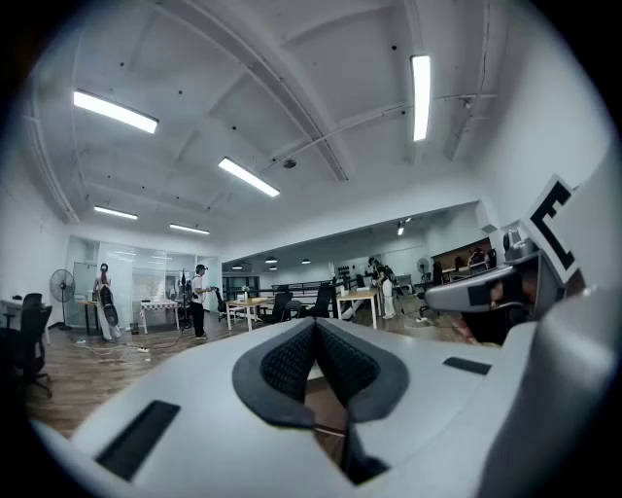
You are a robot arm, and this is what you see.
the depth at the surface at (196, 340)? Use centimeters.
229.9 centimeters
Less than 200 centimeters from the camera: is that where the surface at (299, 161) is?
no
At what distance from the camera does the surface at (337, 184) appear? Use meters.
3.320 meters
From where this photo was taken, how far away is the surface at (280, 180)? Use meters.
3.315 meters
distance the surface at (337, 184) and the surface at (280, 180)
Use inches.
54.4 inches
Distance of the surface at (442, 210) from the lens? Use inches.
90.7 inches
